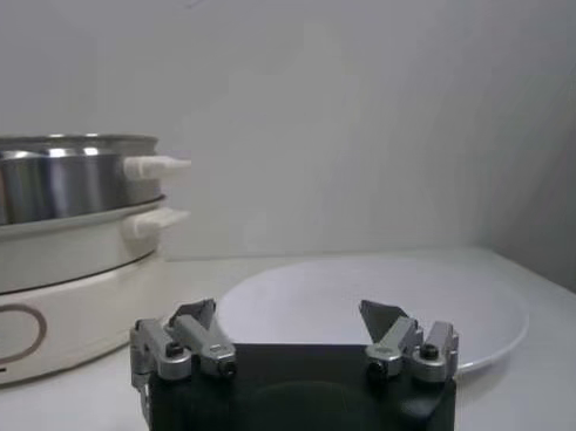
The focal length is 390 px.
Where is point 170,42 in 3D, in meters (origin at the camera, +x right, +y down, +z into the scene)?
(-0.212, -0.312, 0.682)

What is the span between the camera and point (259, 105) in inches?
27.47

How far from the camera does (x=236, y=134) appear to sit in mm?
708

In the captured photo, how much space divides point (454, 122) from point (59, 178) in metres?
0.63

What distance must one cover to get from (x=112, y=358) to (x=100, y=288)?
77 mm

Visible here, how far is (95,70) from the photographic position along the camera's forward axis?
0.69 metres

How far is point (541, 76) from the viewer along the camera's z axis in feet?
2.22

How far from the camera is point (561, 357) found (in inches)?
13.32

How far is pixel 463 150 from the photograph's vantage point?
2.305ft

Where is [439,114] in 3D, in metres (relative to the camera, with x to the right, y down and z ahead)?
(0.267, -0.180, 0.692)

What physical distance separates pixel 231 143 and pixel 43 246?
43.0 cm

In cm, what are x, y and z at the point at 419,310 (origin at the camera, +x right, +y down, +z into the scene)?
(14.9, 10.9, 44.2)

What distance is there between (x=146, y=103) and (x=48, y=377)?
508 mm

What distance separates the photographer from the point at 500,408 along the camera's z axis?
28.0cm

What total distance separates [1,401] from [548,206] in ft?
2.77

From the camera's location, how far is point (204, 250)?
0.75 meters

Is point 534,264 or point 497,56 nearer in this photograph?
point 497,56

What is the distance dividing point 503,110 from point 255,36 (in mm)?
457

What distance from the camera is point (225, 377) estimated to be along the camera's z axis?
0.14 m
